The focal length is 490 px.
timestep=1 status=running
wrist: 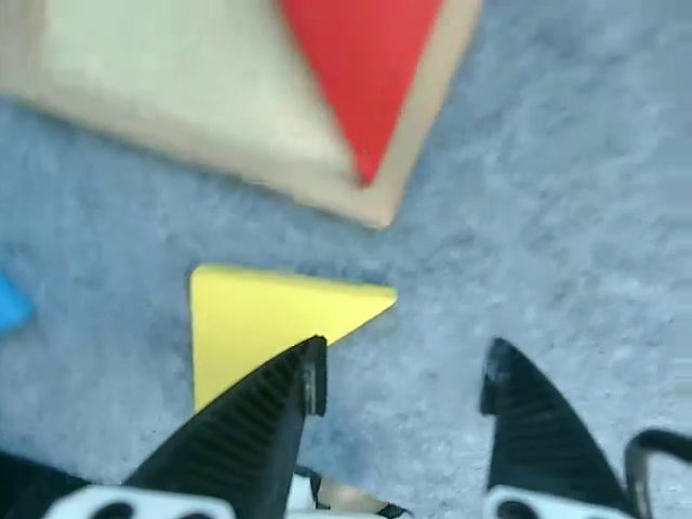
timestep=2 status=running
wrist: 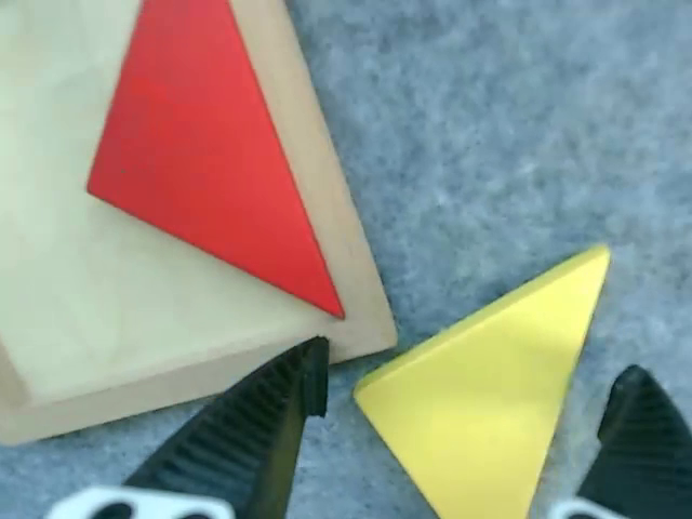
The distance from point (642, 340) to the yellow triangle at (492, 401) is 39 millimeters.
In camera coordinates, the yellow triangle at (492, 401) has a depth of 116 millimeters.
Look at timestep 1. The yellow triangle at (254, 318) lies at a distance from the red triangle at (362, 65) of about 92 millimeters.
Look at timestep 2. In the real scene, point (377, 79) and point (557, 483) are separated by 111 millimeters, point to point.
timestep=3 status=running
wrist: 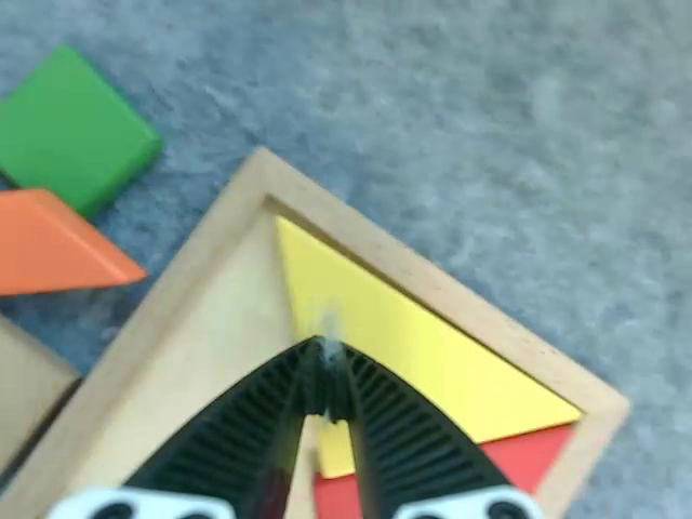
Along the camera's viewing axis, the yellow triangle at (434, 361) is 126 millimeters out.
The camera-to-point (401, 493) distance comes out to 80 millimeters.
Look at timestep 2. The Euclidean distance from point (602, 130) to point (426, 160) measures 38 millimeters.
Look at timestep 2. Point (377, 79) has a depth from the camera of 109 millimeters.
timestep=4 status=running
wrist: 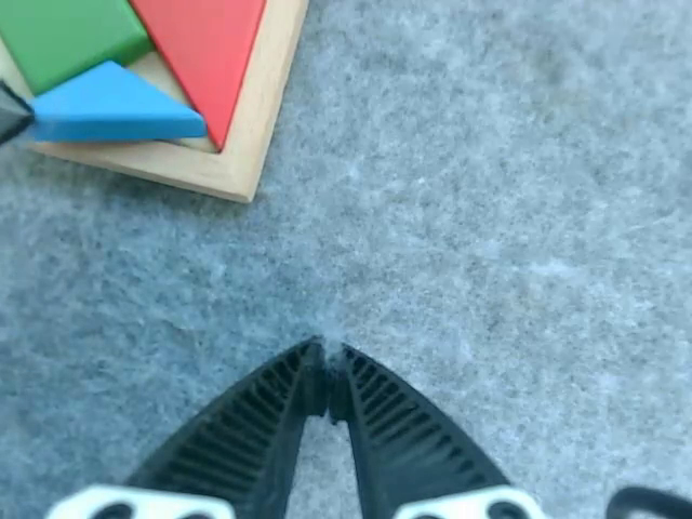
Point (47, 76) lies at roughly 131 millimeters from the camera.
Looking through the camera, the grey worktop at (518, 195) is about 143 millimeters away.
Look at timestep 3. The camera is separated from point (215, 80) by 137 millimeters.
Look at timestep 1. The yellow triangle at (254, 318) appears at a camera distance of 173 millimeters.
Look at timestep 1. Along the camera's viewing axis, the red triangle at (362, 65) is 135 millimeters out.
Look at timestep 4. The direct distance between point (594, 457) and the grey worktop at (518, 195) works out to 76 millimeters.
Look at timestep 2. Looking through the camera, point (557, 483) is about 128 millimeters away.
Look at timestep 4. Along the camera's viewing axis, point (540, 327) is 138 millimeters out.
